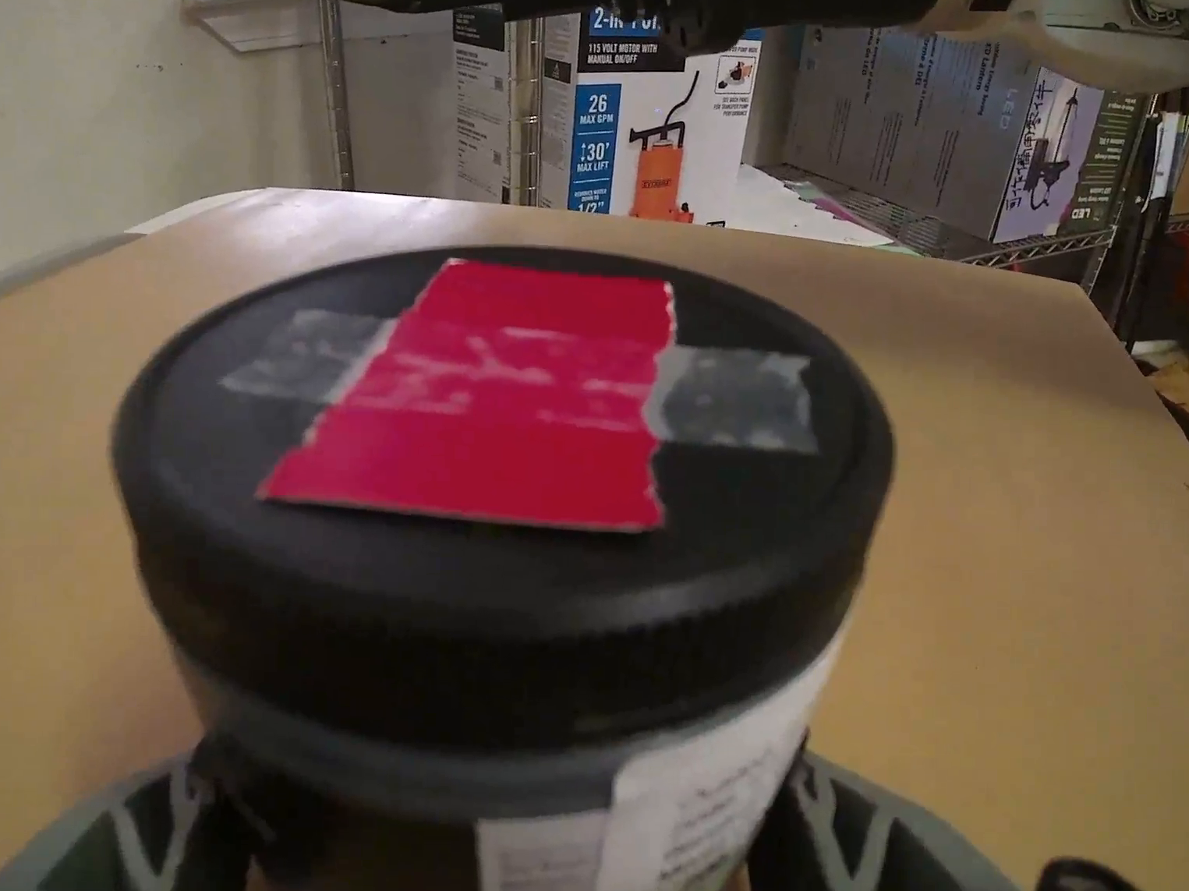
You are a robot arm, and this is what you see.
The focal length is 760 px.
> Moving sideways at a steady speed, the black lid would exit the picture quickest by heading which way, right or left? Return JSON.
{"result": "left"}
> Should someone behind the camera, looking the same way, grab the black lid with their left or right hand if they want to reach across their body? Return JSON.
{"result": "right"}
